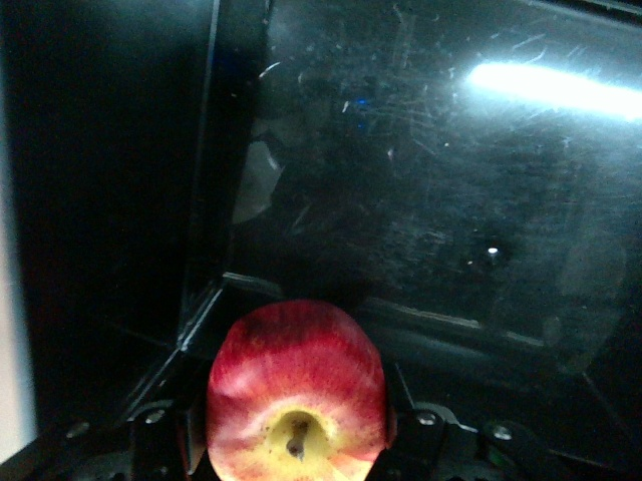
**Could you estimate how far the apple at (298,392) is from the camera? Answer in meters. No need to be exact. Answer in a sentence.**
The apple at (298,392) appears at a camera distance of 0.12 m.

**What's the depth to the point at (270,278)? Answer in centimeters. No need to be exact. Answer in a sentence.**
In camera coordinates, the point at (270,278) has a depth of 21 cm.

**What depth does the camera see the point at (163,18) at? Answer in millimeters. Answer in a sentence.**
The z-distance from the camera to the point at (163,18) is 129 mm.

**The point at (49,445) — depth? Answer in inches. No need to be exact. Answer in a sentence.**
Measured from the camera, the point at (49,445) is 4 in away.

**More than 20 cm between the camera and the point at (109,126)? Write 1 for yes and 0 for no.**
0

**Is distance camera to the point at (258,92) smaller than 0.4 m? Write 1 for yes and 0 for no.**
1

